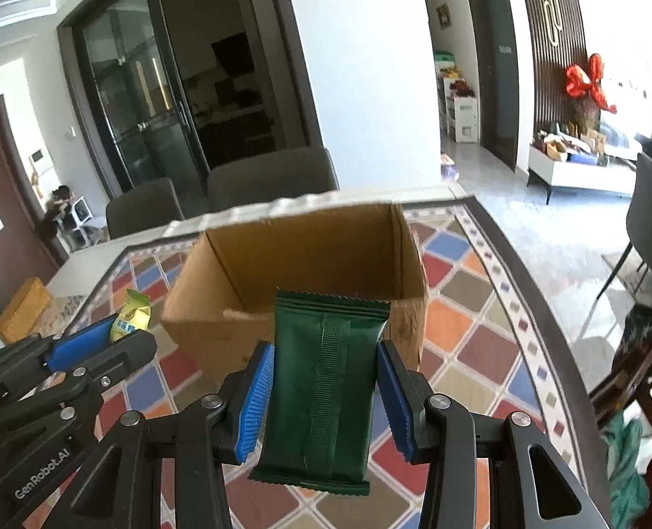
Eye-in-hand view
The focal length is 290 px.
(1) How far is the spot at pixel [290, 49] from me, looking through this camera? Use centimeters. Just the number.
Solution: 102.9
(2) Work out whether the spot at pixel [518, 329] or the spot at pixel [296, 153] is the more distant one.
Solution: spot at pixel [296, 153]
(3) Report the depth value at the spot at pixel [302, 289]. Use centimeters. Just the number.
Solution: 38.5
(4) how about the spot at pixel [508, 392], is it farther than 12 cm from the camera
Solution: yes
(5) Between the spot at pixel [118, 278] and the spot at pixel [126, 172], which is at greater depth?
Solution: spot at pixel [126, 172]
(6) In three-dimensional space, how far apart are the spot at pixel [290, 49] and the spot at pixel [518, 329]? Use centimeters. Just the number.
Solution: 136.0
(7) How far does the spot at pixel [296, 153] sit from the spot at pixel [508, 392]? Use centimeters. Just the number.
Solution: 69.6
